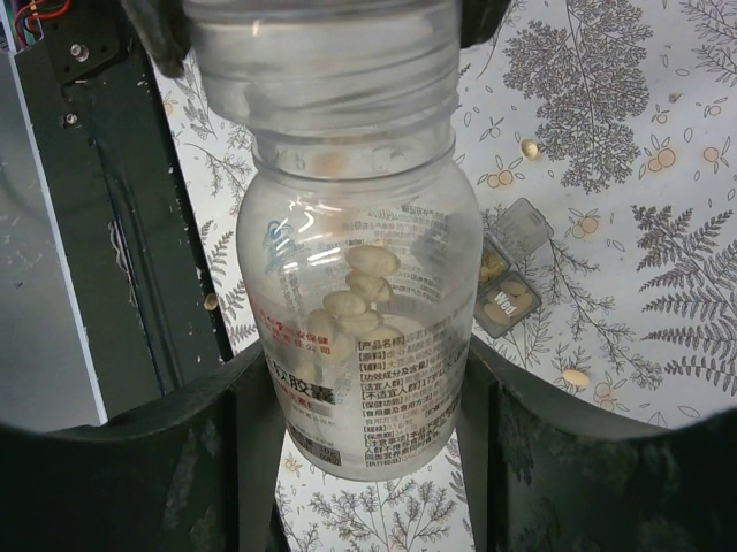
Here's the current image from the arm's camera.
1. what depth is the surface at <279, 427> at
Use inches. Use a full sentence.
The surface at <279, 427> sits 5.0 inches from the camera.
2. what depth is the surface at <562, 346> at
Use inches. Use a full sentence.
The surface at <562, 346> sits 11.4 inches from the camera.
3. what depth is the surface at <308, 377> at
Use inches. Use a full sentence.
The surface at <308, 377> sits 3.8 inches from the camera.
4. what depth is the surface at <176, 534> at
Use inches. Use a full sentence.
The surface at <176, 534> sits 2.6 inches from the camera.
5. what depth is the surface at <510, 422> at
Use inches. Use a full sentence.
The surface at <510, 422> sits 3.2 inches from the camera.
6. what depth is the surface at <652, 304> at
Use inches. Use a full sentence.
The surface at <652, 304> sits 10.9 inches from the camera.
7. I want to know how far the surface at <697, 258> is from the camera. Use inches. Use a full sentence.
The photo places the surface at <697, 258> at a depth of 10.7 inches.
